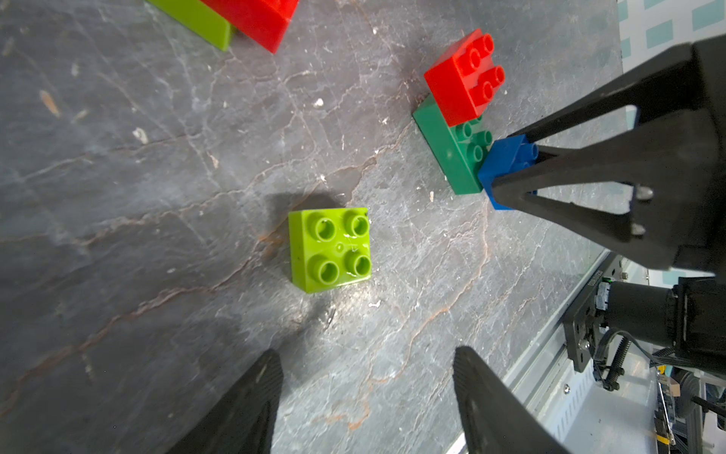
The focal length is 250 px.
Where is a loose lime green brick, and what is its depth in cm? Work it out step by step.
Pixel: (330, 249)
Opposite edges: (328, 209), (332, 288)
Span in the image = √((332 − 328)² + (288 − 209)²) = 79 px
Real span ≈ 3.1 cm
Distance from the camera = focal length × real span ÷ span in the image = 250 × 3.1 ÷ 79 = 9.8 cm
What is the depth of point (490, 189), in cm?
15.9
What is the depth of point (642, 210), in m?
0.103
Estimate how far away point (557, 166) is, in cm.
12.0
